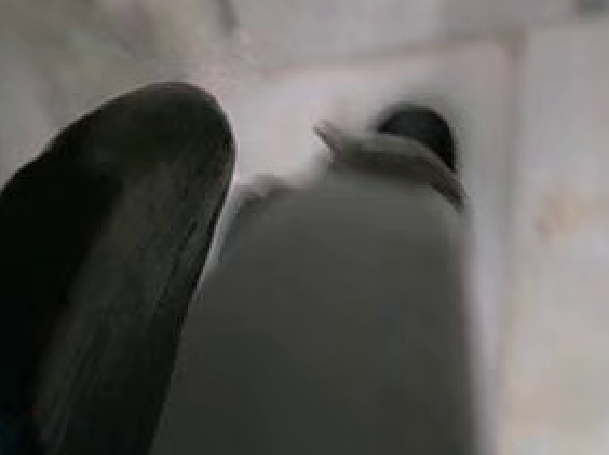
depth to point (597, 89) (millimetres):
591
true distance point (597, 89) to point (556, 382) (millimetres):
213
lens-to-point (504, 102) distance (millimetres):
606
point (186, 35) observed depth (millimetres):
637
